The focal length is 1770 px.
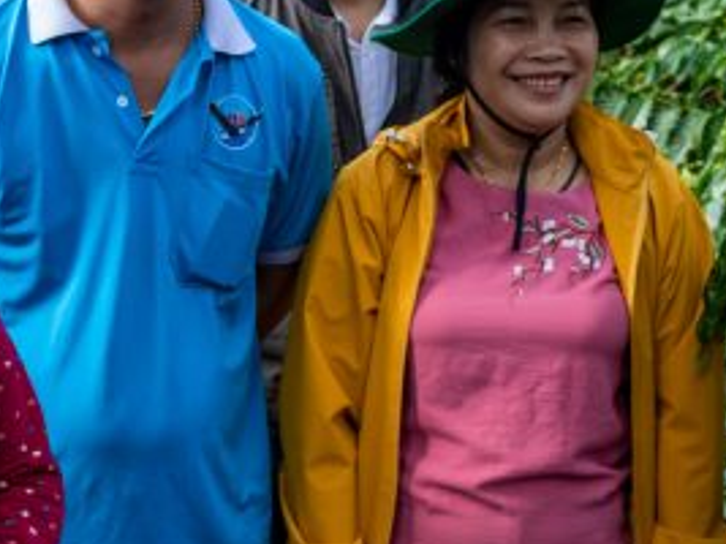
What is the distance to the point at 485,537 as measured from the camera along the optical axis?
245cm

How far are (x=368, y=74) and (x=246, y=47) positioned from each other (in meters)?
0.72

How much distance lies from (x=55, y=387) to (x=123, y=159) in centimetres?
32

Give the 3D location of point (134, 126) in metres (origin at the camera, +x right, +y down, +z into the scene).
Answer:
(-0.31, -0.20, 2.42)

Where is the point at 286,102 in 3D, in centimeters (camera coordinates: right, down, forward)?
(-11, -25, 259)

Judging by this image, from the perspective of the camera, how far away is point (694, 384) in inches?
98.7

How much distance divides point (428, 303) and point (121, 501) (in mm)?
504

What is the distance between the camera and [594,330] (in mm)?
2441

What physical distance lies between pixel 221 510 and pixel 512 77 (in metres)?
0.73

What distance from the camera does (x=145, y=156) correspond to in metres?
2.41

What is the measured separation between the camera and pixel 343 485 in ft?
8.18

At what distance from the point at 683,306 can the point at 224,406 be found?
0.67 meters

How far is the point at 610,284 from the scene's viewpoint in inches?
97.7

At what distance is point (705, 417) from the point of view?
8.20 feet

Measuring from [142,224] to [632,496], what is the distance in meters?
0.79

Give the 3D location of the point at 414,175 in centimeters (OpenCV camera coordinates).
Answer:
(7, -14, 255)

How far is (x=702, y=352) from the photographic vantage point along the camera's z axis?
99.5 inches

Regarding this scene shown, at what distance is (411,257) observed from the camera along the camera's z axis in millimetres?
2500
